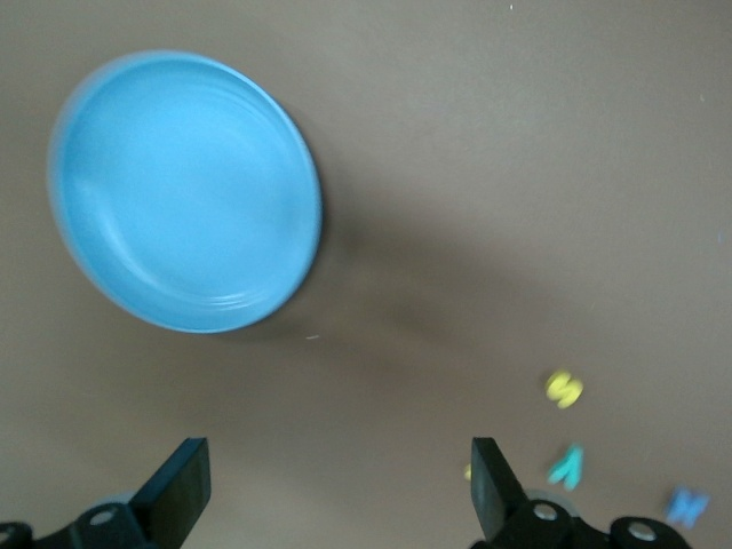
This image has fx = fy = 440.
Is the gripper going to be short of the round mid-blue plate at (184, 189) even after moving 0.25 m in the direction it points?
No

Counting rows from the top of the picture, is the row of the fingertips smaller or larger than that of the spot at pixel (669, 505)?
Smaller

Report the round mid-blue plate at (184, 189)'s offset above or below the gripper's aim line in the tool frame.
0.115 m up

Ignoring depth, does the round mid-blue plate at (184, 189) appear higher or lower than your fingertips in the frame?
Higher

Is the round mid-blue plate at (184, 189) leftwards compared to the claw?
Yes

